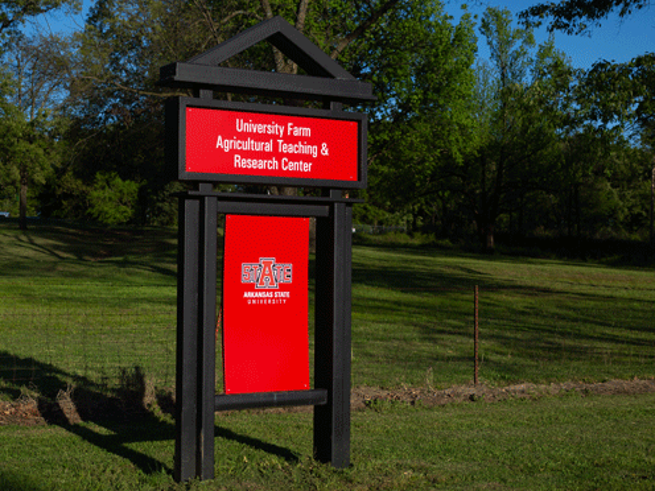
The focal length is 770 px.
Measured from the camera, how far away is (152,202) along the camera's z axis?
60.0 m

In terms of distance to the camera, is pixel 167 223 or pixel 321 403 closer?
pixel 321 403

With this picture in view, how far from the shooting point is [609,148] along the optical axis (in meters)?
20.9

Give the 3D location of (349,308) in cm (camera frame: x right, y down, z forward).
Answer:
(17, 50, 618)

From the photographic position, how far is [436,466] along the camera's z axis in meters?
5.99

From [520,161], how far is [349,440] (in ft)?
171

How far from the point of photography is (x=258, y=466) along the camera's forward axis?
5.91 metres

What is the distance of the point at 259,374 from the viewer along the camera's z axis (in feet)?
19.5

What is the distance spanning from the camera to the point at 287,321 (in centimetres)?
600

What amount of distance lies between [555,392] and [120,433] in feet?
17.9

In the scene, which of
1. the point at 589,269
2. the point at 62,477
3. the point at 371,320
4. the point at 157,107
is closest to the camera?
the point at 62,477

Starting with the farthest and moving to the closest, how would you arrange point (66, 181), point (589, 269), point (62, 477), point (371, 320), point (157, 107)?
1. point (66, 181)
2. point (589, 269)
3. point (157, 107)
4. point (371, 320)
5. point (62, 477)

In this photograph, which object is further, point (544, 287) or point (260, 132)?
point (544, 287)

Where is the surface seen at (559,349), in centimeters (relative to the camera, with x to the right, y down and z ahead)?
(424, 190, 1420)

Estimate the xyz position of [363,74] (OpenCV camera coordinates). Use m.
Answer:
(1.51, -7.12, 31.83)

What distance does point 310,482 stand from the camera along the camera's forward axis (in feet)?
18.3

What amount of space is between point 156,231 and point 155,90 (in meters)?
25.5

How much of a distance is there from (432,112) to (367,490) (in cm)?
3005

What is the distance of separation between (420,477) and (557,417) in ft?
9.35

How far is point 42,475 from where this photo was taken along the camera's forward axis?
17.9ft

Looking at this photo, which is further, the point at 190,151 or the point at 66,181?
the point at 66,181

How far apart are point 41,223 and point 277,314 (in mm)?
52945

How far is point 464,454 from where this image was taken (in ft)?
20.9
